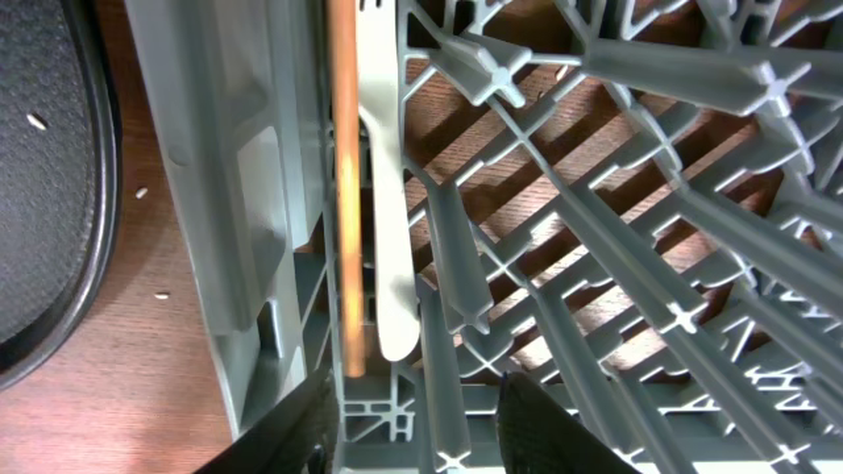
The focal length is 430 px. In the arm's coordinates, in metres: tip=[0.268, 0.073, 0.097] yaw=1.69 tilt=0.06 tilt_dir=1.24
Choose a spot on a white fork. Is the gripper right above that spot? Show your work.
White fork: pixel (389, 198)
Where the gripper would land: (407, 237)
Gap right in the image ≈ -0.007 m
Gap up in the image ≈ 0.016 m
Image right, in the arm's axes = (cos(yaw), sin(yaw)) = (cos(1.69), sin(1.69)) = (-0.119, 0.993)
Image up, in the arm's axes = (-sin(yaw), cos(yaw)) = (-0.993, -0.119)
Move = gap right × image right + gap up × image up = -0.007 × (-0.119, 0.993) + 0.016 × (-0.993, -0.119) = (-0.015, -0.009) m
Goal = tip + move = (0.268, 0.073) + (-0.015, -0.009) = (0.253, 0.064) m
Distance to move = √((-0.015)² + (-0.009)²) = 0.017 m
Lined up (within 0.02 m)? 0.017 < 0.02, so yes
